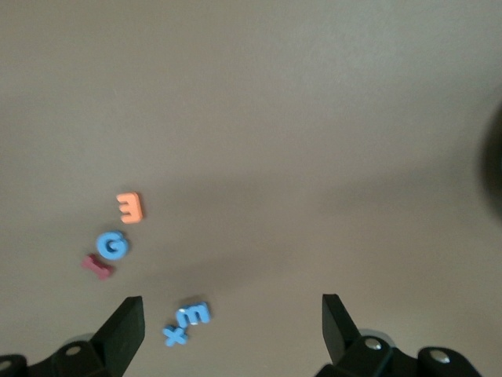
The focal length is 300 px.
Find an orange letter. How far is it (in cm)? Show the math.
Pixel: (131, 210)
Edges: (127, 193), (133, 222)
Size in the image = sqrt((133 - 127)^2 + (222 - 193)^2) = 30 px
True size ≈ 3.3 cm
Depth = focal length * true size / size in the image = 300 * 3.3 / 30 = 33.0 cm
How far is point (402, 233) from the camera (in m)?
0.332
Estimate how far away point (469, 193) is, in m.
0.321
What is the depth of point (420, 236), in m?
0.332
